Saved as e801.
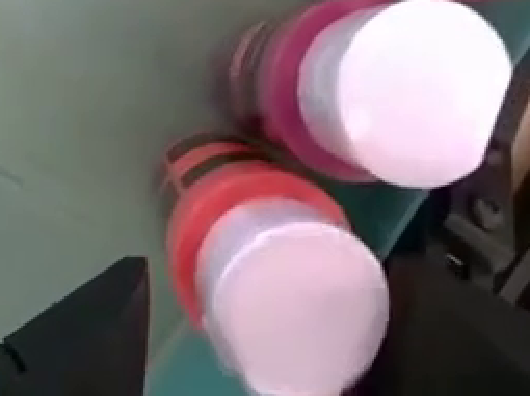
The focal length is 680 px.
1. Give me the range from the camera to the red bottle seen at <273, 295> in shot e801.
About 9.3 cm.
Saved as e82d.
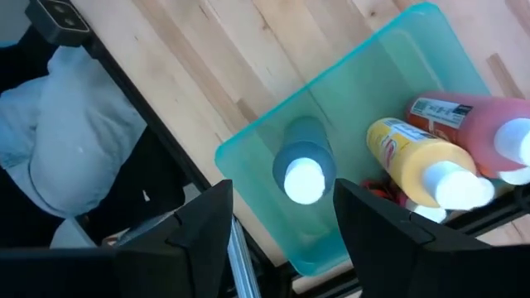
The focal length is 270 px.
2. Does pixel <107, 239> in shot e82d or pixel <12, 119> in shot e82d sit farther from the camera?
Pixel <107, 239> in shot e82d is further away.
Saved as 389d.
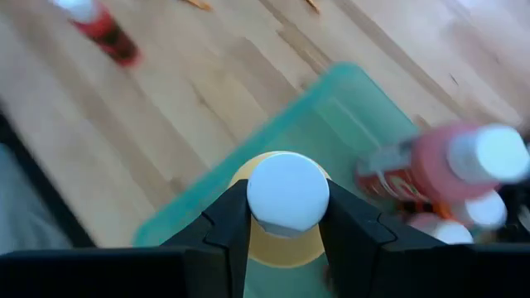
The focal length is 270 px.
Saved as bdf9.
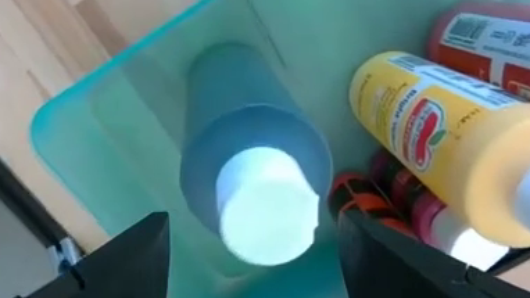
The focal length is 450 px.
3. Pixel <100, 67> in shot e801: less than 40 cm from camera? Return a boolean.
True
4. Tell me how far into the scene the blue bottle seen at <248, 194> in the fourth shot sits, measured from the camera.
Depth: 11.7 cm.
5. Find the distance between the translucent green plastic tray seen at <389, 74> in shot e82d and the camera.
Its depth is about 30.4 cm.
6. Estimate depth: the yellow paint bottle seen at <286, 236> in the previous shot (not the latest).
Depth: 8.9 cm.
